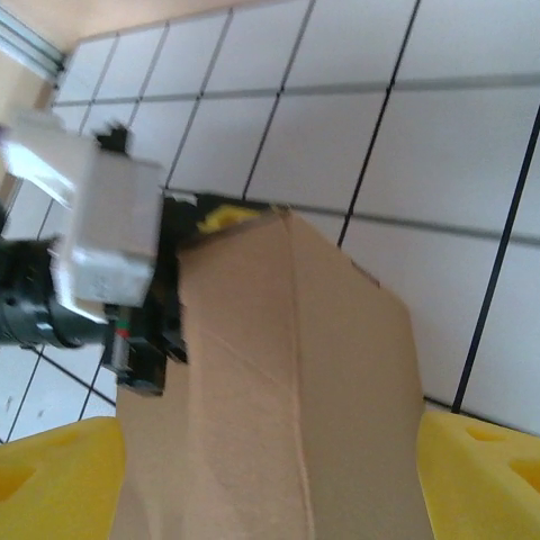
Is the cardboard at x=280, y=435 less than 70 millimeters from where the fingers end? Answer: Yes.
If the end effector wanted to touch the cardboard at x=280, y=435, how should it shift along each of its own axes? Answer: Right by 4 millimeters, down by 29 millimeters, forward by 29 millimeters.
